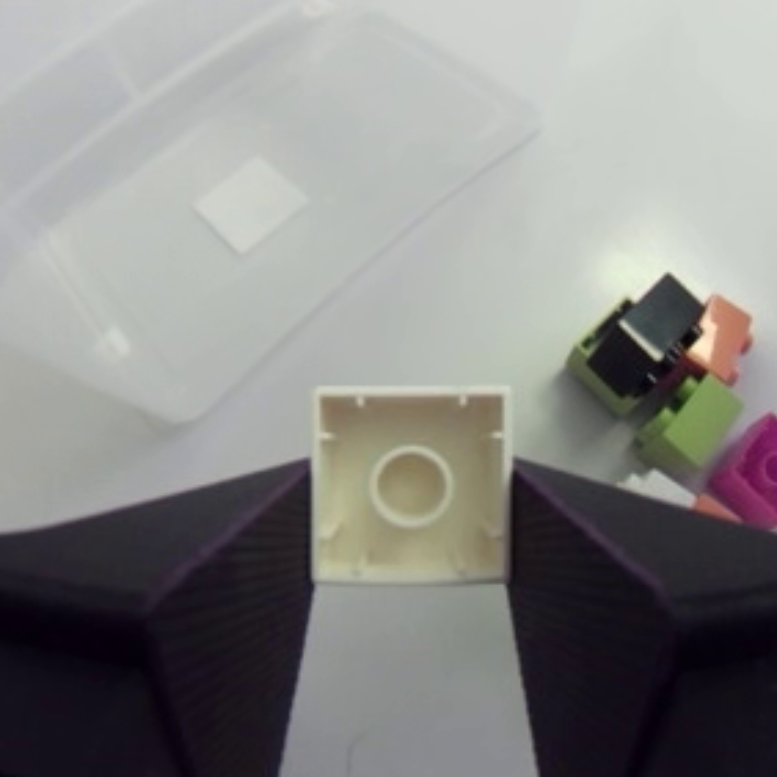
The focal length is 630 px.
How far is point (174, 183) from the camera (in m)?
0.29
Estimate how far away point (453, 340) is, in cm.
24.8
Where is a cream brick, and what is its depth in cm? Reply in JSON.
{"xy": [409, 478], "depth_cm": 10.0}
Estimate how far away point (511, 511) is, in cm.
9.5
